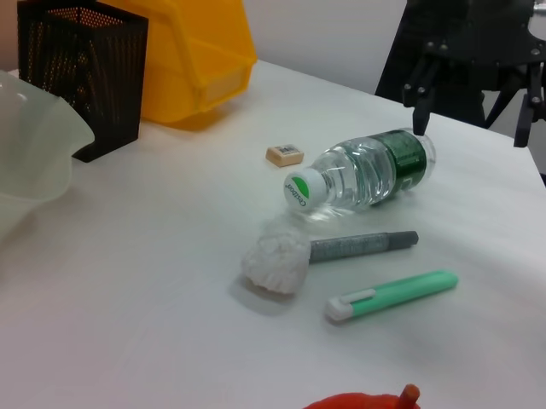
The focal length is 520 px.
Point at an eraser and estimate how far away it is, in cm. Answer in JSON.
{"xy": [283, 155], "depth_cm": 49.6}
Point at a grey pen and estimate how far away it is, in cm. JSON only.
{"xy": [362, 246], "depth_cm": 39.1}
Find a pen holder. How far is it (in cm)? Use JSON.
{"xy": [83, 72], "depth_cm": 39.2}
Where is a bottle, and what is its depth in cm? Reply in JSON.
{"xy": [368, 169], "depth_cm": 42.7}
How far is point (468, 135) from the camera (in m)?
0.724
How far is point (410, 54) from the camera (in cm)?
209.3
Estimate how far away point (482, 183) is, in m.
0.587
